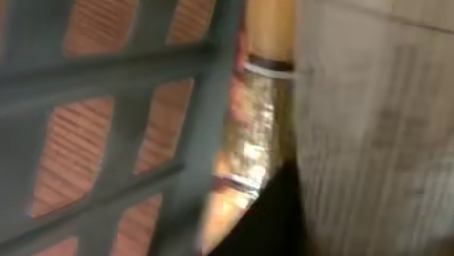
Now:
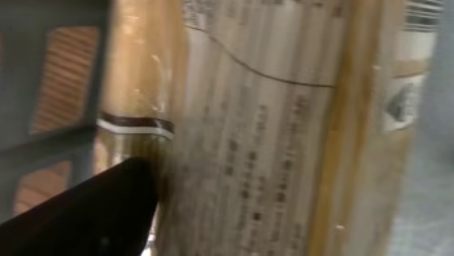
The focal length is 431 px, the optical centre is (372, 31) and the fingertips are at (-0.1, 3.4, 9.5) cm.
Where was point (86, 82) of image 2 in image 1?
[213, 1]
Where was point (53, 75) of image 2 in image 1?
out of view
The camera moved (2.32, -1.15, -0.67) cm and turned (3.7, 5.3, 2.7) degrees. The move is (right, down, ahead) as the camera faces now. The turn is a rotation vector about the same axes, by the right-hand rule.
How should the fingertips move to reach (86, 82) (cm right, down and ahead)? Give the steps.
Same point in image 1: (213, 1)
Lens distortion: small
Without the rotation = (213, 1) rotated by (-3.7, -5.3, -2.7) degrees = (166, 37)
Disparity in x = 166 − 86 = 80 px
Pixels from centre = 166 − 372 = -206 px
Depth = (focal length × move right − pixels from centre × move ahead) ÷ disparity = (431 × 2.32 − (-206) × (-0.67)) ÷ 80 = (999.92 − 138.02) ÷ 80 = 861.9 ÷ 80 = 10.8 cm
Right of the camera = (x − centre x) × depth ÷ focal length = (86 − 372) × 10.8 ÷ 431 = -7.2 cm
Down from the camera = (y − centre y) × depth ÷ focal length = (82 − 31) × 10.8 ÷ 431 = 1.3 cm
From the fingertips = (right, down, depth) − fingertips = (-7.2, 1.3, 10.8) − (-0.1, 3.4, 9.5) = (-7.1, -2.1, 1.3) cm
Between the fingers? no
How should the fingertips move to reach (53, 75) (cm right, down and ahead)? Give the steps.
Same point in image 1: out of view, so can't triangulate
Depth by eye ≈ 9.4 cm
Right of the camera = (x − centre x) × depth ÷ focal length = (53 − 372) × 9.4 ÷ 431 = -7.0 cm
Down from the camera = (y − centre y) × depth ÷ focal length = (75 − 31) × 9.4 ÷ 431 = 1.0 cm
From the fingertips = (right, down, depth) − fingertips = (-7.0, 1.0, 9.4) − (-0.1, 3.4, 9.5) = (-6.9, -2.4, -0.1) cm
Between the fingers? no
